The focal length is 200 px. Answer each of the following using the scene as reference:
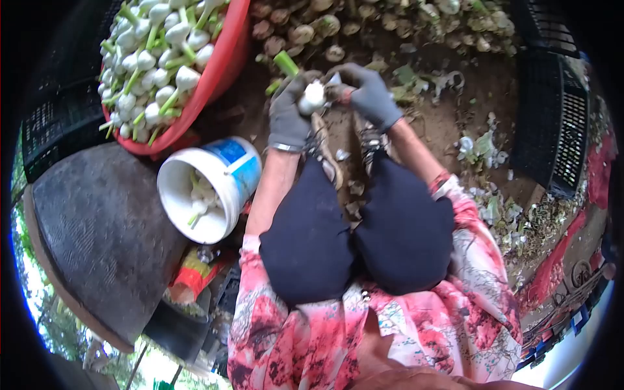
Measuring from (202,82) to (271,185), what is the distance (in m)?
0.246

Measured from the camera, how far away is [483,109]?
396 millimetres

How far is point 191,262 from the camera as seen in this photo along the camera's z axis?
60.9cm

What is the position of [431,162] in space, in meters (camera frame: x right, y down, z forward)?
(0.182, -0.064, 0.273)

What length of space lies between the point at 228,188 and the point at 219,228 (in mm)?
194

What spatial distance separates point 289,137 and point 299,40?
0.269 meters

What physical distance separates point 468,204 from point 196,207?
691 mm

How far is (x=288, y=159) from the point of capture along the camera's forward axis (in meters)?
0.322

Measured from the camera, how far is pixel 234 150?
525 mm

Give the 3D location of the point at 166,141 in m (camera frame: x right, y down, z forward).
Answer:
(-0.345, -0.144, 0.350)

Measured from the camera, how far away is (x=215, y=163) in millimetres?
424

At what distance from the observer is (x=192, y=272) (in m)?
0.580

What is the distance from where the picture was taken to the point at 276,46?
0.368m

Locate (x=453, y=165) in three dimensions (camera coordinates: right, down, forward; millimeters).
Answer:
(440, -122, 525)

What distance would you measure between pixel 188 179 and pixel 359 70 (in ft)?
1.865

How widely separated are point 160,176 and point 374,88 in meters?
0.557

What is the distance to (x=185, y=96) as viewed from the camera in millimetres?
313

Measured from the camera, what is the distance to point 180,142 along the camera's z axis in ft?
1.769
